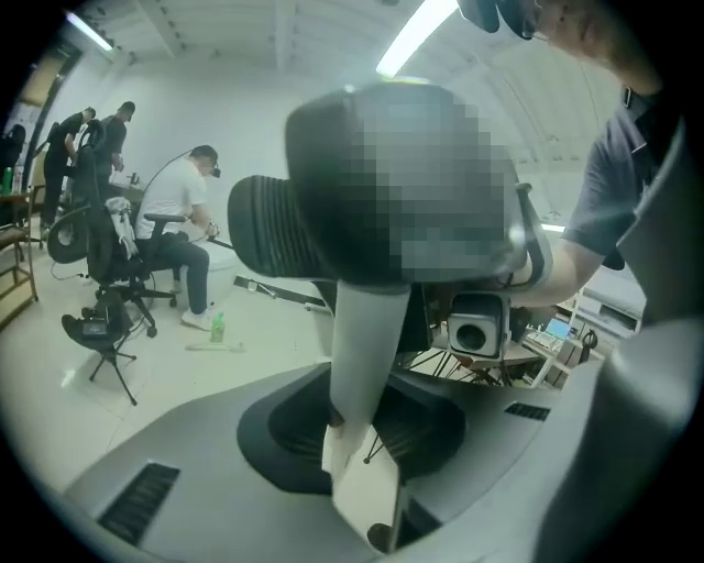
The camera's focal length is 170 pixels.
### Compare the depth of the green bottle at [217, 326] and pixel [226, 188]; which is closer to the camera?
green bottle at [217, 326]

### Not the pixel distance, the real one: how far is pixel [241, 381] from pixel [238, 175] (meters)? Digits only.
1.90

### Now determine: pixel [202, 267] or pixel [228, 301], which is farther from the camera?
pixel [228, 301]

